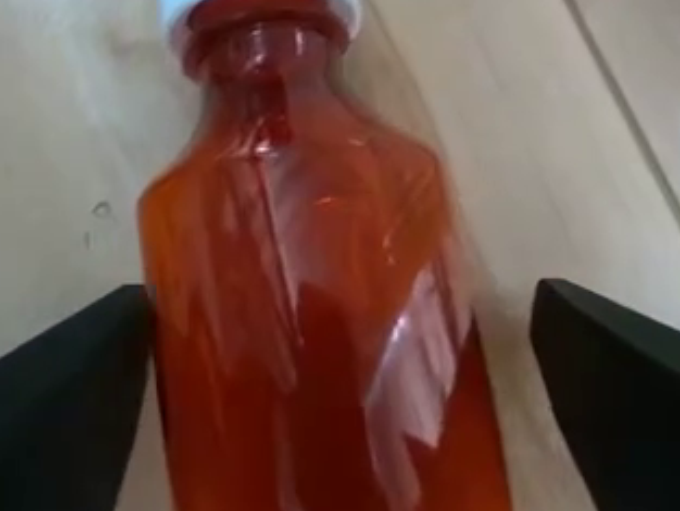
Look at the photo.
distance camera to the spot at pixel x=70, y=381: 7.5 cm.
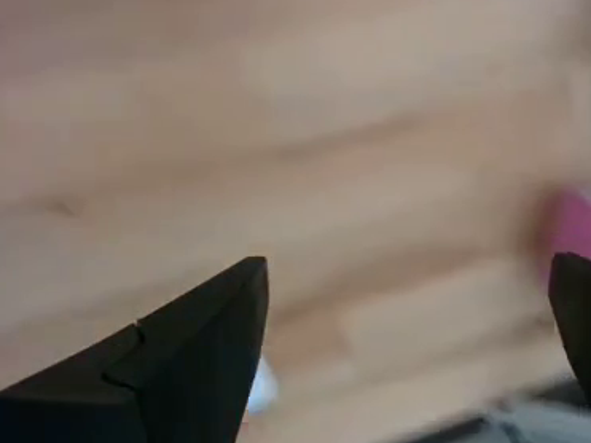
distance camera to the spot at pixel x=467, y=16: 22.3 cm.
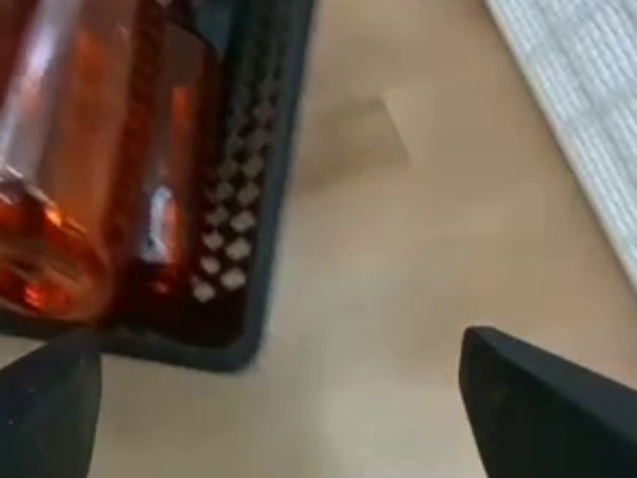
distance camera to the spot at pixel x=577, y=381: 8.9 cm.
